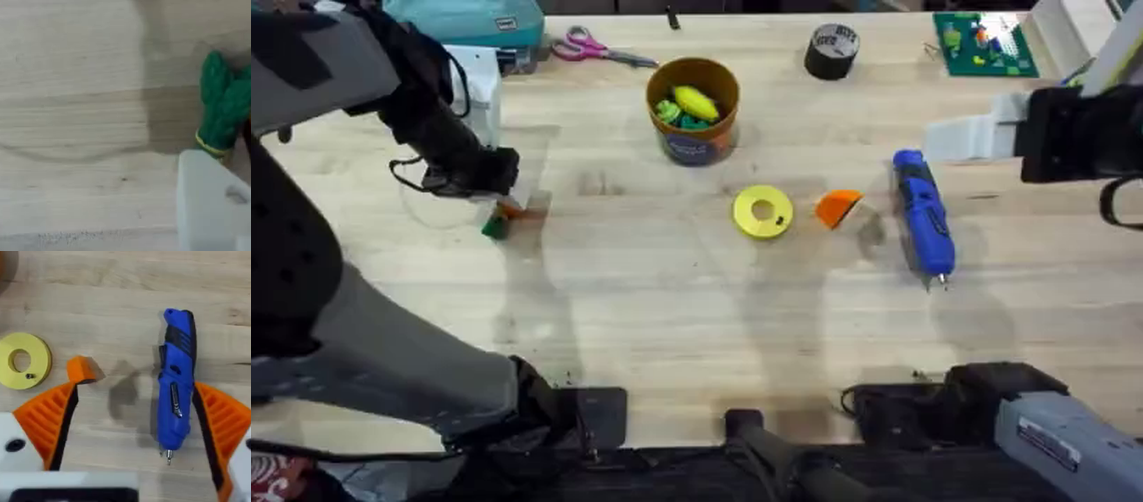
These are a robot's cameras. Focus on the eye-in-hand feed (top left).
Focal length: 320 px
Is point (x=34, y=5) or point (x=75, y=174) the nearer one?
point (x=34, y=5)
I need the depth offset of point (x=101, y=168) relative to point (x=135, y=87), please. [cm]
3.6 cm
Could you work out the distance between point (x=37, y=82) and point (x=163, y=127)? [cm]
7.5 cm
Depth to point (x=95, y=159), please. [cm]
21.3 cm
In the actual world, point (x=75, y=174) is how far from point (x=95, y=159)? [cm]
2.0 cm
